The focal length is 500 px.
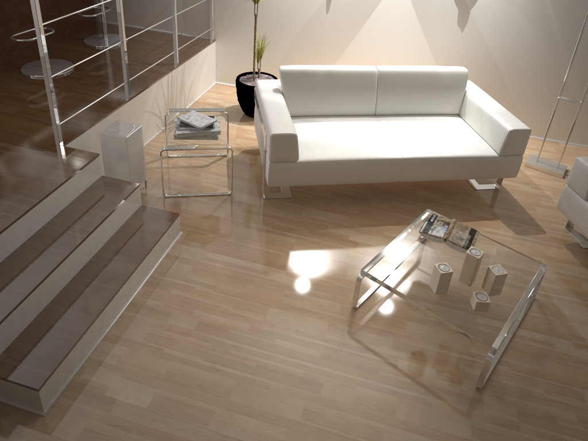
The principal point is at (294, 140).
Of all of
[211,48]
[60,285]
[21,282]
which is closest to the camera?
[21,282]

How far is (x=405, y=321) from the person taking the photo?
8.46 ft

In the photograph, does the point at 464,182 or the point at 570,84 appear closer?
the point at 464,182

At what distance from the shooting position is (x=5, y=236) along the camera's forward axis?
91.8 inches

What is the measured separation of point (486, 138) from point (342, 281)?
5.11ft

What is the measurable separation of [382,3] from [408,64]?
0.60 m

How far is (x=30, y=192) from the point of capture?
8.42ft

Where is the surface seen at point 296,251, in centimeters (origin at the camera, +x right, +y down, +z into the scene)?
(2, 66, 299)

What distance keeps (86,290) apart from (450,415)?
5.73 ft

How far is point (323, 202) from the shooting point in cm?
344

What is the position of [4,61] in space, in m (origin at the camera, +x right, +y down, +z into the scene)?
(-2.35, -0.64, 4.08)

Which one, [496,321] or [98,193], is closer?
[496,321]

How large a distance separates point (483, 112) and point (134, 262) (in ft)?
8.39

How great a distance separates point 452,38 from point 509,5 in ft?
1.67

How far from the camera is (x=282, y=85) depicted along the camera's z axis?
3.60 m

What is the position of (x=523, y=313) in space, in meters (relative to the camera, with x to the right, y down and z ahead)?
(1.22, 0.92, 2.67)

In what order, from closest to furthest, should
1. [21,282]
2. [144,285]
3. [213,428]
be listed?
[213,428], [21,282], [144,285]

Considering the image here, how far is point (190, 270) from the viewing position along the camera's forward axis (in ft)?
9.14

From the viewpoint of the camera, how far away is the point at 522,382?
2.31 meters

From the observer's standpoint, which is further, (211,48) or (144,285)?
(211,48)

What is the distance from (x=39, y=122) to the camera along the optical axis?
323 centimetres

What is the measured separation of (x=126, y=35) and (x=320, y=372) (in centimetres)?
377

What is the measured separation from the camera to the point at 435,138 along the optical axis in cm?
353
